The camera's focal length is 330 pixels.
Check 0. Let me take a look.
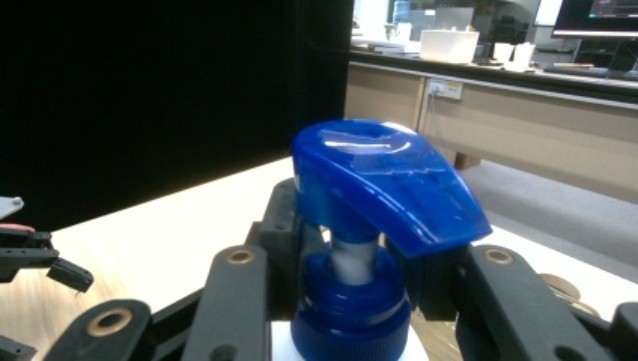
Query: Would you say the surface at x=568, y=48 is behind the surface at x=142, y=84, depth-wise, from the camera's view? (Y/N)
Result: Y
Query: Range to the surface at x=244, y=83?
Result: About 1.46 m
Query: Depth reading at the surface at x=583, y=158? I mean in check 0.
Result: About 1.29 m
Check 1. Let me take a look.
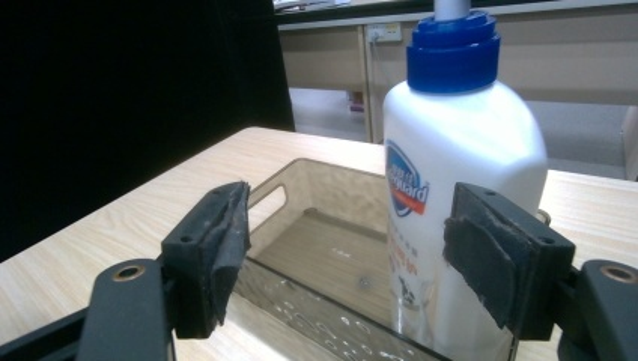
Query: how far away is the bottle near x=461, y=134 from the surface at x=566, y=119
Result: About 2.20 m
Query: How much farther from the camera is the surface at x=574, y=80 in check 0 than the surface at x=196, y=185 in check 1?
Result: 0.35 m
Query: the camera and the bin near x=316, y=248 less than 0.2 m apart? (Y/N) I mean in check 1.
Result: N
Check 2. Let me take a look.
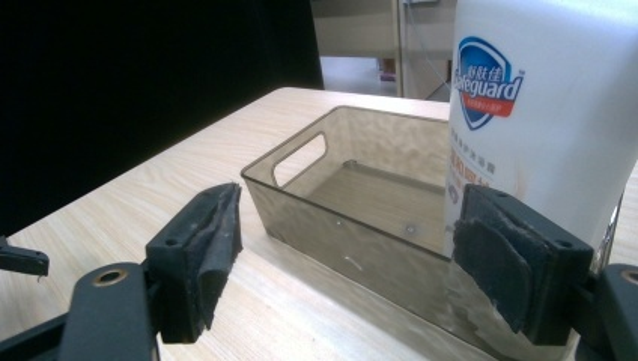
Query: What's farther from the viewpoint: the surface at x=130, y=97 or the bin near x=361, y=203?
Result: The surface at x=130, y=97
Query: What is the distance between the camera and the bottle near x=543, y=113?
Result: About 0.12 m
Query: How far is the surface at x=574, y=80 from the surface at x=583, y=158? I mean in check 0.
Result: About 0.56 m
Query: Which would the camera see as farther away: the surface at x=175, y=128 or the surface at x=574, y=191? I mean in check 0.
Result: The surface at x=574, y=191
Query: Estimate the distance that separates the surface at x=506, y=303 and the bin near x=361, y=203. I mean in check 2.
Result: About 0.27 m
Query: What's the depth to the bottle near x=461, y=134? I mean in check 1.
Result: About 0.12 m
